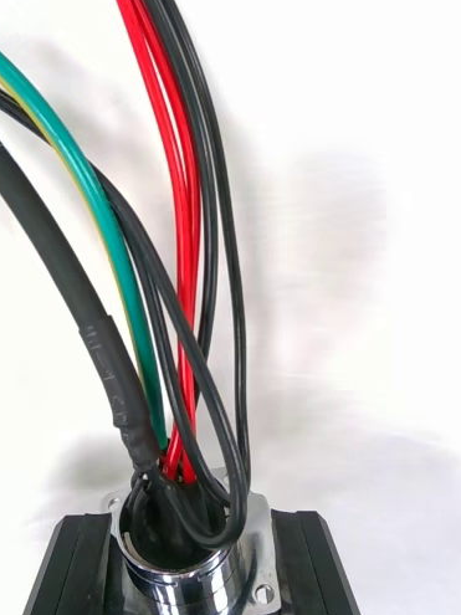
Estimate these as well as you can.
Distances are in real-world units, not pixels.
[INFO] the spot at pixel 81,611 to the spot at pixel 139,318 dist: 5.1 cm.
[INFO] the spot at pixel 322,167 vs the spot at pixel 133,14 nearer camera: The spot at pixel 133,14.
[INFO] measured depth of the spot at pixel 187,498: 9.7 cm.
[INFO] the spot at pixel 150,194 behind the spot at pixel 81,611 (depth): 2.2 cm.
